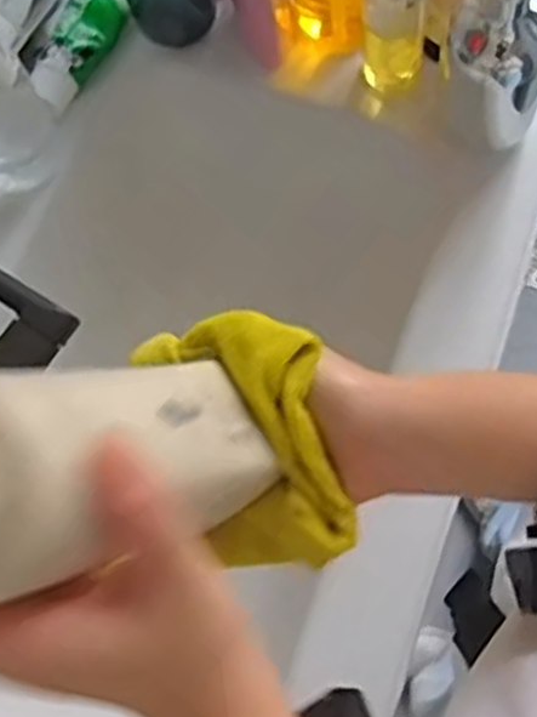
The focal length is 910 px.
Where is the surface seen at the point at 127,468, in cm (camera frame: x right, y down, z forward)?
(-4.0, 3.2, 27.2)

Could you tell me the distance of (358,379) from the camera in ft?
1.306

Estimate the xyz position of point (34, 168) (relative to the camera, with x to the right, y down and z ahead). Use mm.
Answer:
(-173, -143, 700)

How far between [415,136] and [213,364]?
14.72 inches

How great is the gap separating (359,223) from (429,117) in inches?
8.50

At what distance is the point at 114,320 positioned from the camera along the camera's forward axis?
3.200ft

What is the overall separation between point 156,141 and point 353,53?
0.841 feet

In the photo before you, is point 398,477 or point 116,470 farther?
point 398,477

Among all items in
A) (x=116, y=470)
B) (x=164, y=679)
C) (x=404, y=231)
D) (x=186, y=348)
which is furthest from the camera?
(x=404, y=231)

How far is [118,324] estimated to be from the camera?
3.203ft

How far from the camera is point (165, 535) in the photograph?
0.922 feet

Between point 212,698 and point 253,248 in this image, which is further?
point 253,248

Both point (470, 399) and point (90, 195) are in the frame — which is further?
point (90, 195)

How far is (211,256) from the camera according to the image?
95.3 cm

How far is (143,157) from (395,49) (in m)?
0.325

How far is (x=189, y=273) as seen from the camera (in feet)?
3.159

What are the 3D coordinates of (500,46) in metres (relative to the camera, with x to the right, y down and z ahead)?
(0.148, -0.199, 0.561)

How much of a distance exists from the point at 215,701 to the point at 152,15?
0.550 m

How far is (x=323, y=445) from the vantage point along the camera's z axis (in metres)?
0.401

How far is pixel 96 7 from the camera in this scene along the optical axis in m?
0.722

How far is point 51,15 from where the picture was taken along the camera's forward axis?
28.04 inches

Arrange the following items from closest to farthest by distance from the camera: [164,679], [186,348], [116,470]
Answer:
[116,470] < [164,679] < [186,348]

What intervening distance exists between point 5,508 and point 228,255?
2.389 feet
